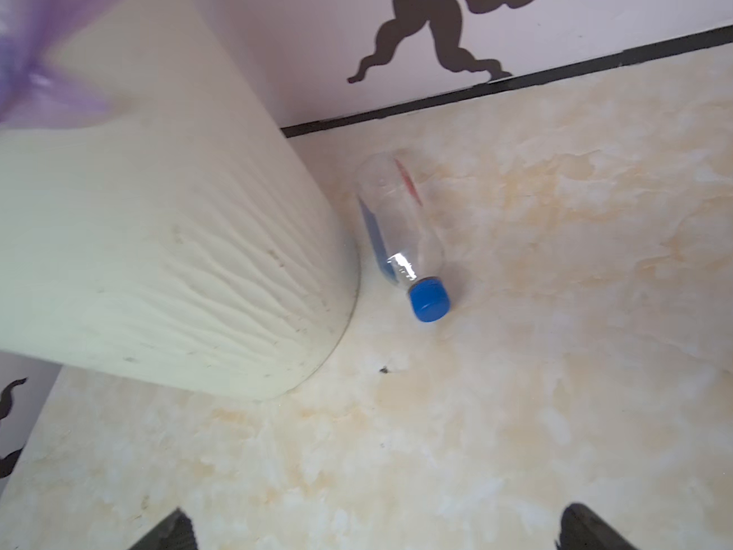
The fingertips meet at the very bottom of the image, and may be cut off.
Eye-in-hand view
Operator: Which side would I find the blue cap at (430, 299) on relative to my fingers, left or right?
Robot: right
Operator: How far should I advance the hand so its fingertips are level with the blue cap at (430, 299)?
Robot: about 20.7 centimetres
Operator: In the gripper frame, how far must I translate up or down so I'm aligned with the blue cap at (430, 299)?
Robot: down: 3.8 centimetres
